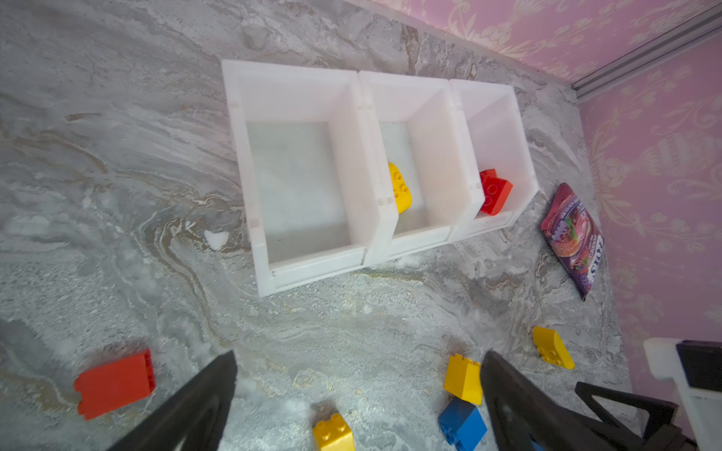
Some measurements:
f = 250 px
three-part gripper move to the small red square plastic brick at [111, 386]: Left 7 inches / down 4 inches / forward 2 inches
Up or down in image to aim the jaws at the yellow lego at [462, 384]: Down
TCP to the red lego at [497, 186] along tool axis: 10 inches
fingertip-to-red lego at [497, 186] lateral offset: Right 8 inches
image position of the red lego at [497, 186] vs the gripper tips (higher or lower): Higher
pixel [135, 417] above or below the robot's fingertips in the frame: Below
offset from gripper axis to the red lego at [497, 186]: Right 8 inches / down 1 inch
